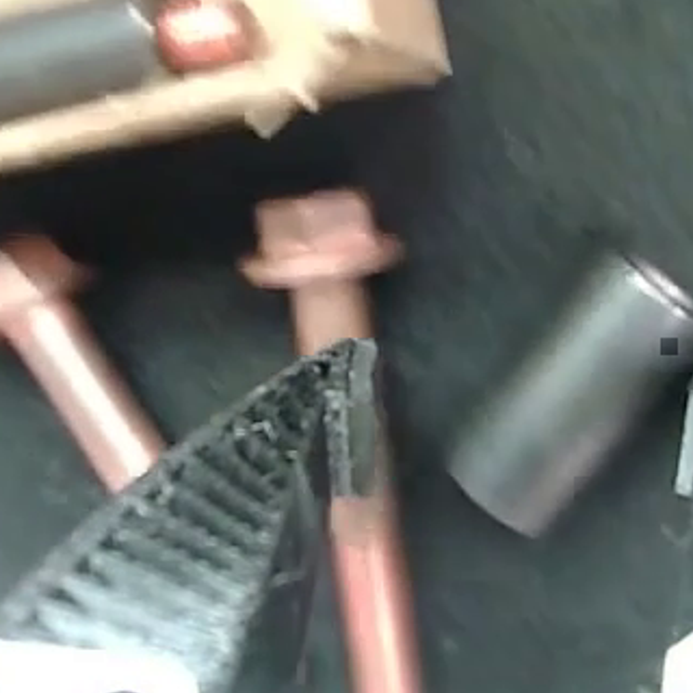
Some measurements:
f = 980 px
Q1. What's the span of the dark grey straddled sleeve along its longest direction? No need to be exact.
A1. Maybe 4 centimeters.

Q2. What's the camera depth reading for the dark grey straddled sleeve? No need to be exact.
A2. 12 centimeters or so.

Q3. camera to the copper bolt distance pls
No need to be exact.
A3. Depth: 13 centimeters.

